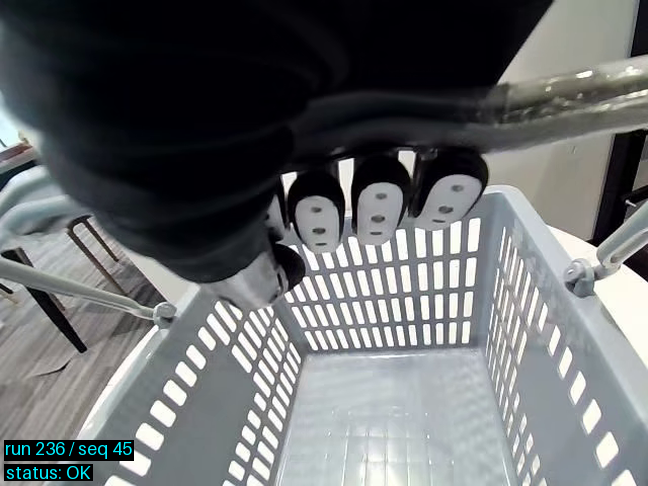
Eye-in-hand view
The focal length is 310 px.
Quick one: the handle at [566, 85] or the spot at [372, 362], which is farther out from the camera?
spot at [372, 362]
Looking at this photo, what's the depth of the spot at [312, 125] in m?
0.070
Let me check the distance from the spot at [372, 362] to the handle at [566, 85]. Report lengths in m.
0.322
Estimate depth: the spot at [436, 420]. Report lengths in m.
0.287
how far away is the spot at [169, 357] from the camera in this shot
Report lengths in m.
0.191
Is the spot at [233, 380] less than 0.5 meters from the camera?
Yes.
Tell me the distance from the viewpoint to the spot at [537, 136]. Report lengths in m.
0.078
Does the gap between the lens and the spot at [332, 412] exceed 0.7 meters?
No.
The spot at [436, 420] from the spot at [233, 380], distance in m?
0.192
